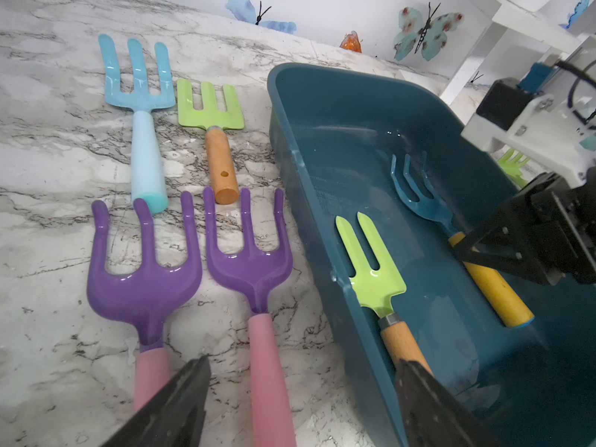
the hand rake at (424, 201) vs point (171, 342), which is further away the hand rake at (424, 201)
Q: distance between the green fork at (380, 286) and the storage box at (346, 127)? ~20.9 cm
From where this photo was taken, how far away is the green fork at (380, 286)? ~22.3 cm
